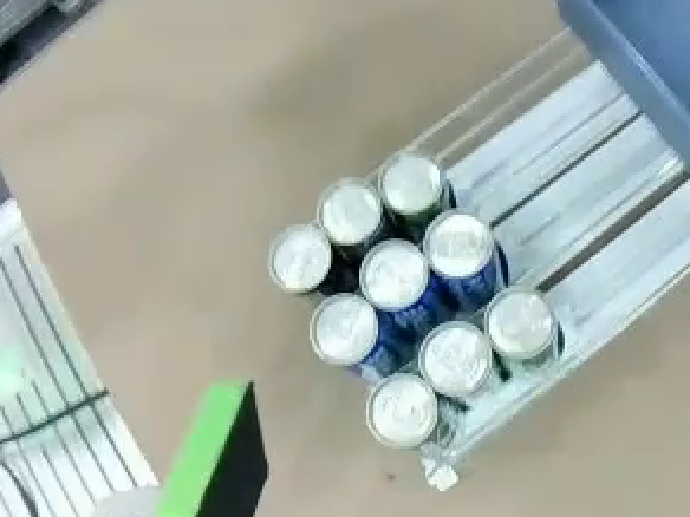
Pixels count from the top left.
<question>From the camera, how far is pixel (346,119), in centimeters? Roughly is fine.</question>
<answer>It's about 83 centimeters away.</answer>
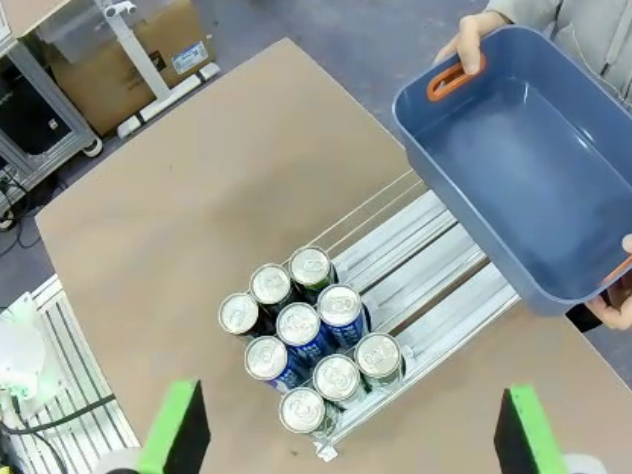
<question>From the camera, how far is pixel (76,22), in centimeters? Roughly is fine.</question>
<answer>It's about 172 centimeters away.</answer>
